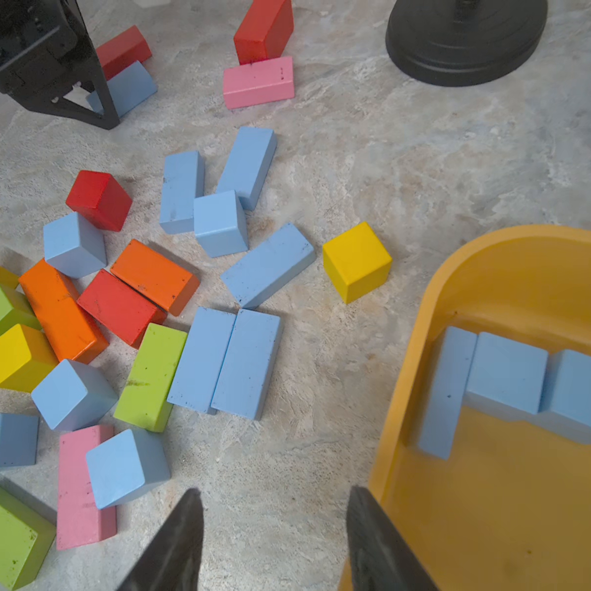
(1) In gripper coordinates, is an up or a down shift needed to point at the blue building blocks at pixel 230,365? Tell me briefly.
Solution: Shift down.
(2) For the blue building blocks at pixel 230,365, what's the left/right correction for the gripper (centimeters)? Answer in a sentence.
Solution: The sideways correction needed to align the end effector with the blue building blocks at pixel 230,365 is 3.0 cm to the left.
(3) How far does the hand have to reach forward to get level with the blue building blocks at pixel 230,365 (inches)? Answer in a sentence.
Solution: The remaining forward travel before the fingers are even with the blue building blocks at pixel 230,365 is 4.2 in.
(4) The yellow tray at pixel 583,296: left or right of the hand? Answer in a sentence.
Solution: Relative to my fingers, the yellow tray at pixel 583,296 is on my right.
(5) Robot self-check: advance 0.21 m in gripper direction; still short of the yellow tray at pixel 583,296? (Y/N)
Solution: N
